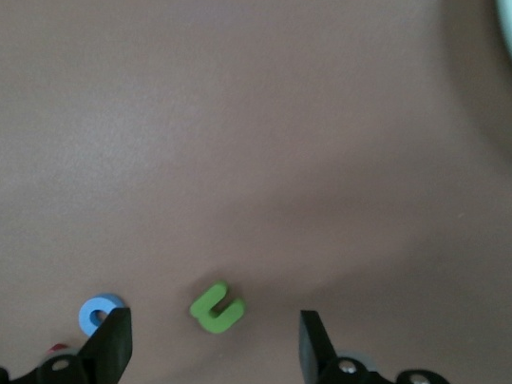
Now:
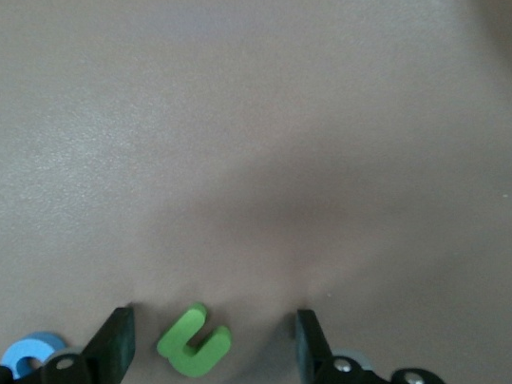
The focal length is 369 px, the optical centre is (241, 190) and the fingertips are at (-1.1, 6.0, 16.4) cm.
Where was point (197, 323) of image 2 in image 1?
[219, 294]
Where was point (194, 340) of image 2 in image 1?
[217, 307]
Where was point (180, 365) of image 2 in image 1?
[206, 324]
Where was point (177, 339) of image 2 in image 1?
[204, 305]
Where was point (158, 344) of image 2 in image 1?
[190, 308]
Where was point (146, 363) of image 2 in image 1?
[181, 321]
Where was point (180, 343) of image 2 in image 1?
[207, 308]
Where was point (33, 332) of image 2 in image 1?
[101, 293]
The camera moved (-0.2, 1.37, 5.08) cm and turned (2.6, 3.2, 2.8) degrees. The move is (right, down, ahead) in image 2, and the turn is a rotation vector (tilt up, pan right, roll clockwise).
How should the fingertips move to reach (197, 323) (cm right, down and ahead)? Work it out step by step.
In image 1: (219, 294)
Lens distortion: small
With the camera's turn undone = (219, 294) rotated by (-2.6, -3.2, -2.8) degrees = (203, 314)
Disparity in y = 314 - 323 = -9 px, too small to triangulate
Depth ≈ 14.8 cm
Right of the camera = (x - centre x) · depth / focal length = (197 - 241) · 14.8 / 369 = -1.8 cm
Down from the camera = (y - centre y) · depth / focal length = (323 - 190) · 14.8 / 369 = 5.3 cm
From the fingertips = (right, down, depth) - fingertips = (-1.8, 5.3, 14.8) - (-1.1, 6.0, 16.4) = (-0.7, -0.7, -1.6) cm
Would closing now pinch that exact spot? yes
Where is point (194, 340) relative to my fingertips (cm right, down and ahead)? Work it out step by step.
In image 1: (217, 307)
Lens distortion: small
With the camera's turn undone = (217, 307) rotated by (-2.6, -3.2, -2.8) degrees = (202, 328)
Disparity in y = 328 - 340 = -12 px
Pixels from centre = 328 - 190 = 138 px
Depth = (focal length · move down - pixels from centre · move ahead) / disparity = (369 · 1.37 - 138 · 5.08) / (-12) = (505.53 - 701.04) / (-12) = -195.51 / (-12) = 16.3 cm
Right of the camera = (x - centre x) · depth / focal length = (194 - 241) · 16.3 / 369 = -2.1 cm
Down from the camera = (y - centre y) · depth / focal length = (340 - 190) · 16.3 / 369 = 6.6 cm
From the fingertips = (right, down, depth) - fingertips = (-2.1, 6.6, 16.3) - (-1.1, 6.0, 16.4) = (-1.0, 0.6, -0.1) cm
Would closing now pinch that exact spot? yes
